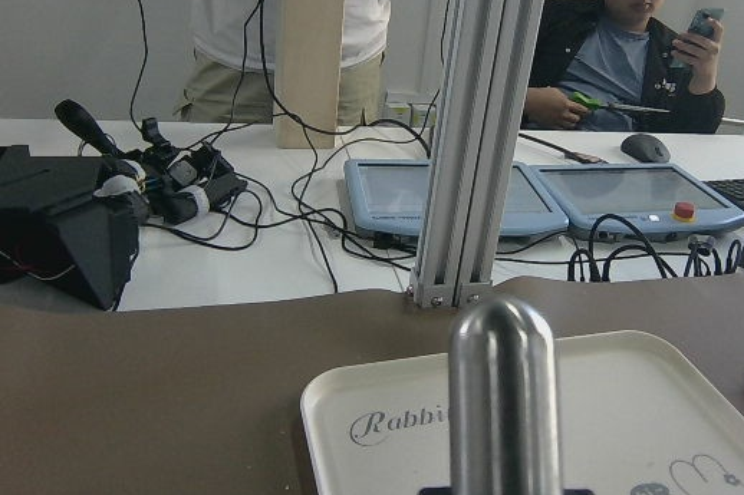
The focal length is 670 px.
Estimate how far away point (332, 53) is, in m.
1.074
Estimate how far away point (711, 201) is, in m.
1.080
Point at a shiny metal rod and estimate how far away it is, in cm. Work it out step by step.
Pixel: (506, 469)
Edge pixels: (450, 406), (558, 402)
Size in pixels = √((558 - 450)² + (406 - 402)²) = 108 px
Actual size ≈ 2.0 cm
Distance from the camera = focal length × actual size / size in pixels = 670 × 2.0 / 108 = 12.4 cm
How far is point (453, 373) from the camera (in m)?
0.129
